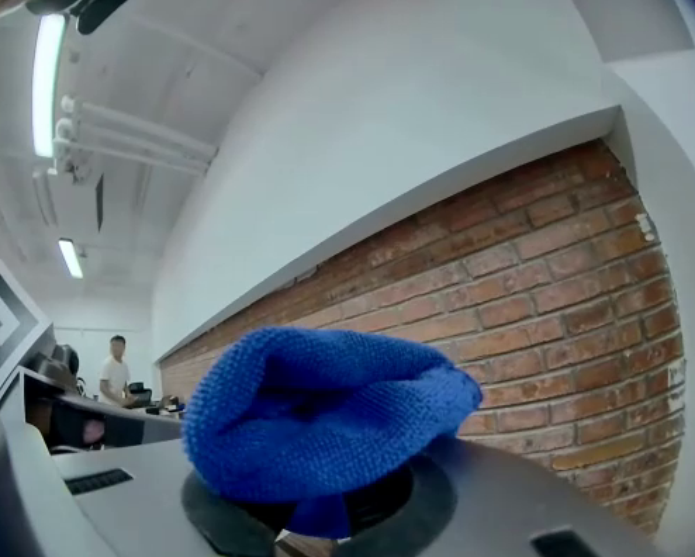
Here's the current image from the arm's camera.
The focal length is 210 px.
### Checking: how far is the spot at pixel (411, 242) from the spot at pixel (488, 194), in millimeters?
229 mm

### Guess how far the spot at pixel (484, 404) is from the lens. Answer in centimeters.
39.5 cm

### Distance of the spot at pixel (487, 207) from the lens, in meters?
0.469 m

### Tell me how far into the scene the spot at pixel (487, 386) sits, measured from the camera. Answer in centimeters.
40.3 cm

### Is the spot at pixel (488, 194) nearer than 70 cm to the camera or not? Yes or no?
yes

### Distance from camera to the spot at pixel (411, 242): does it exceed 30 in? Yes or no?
no

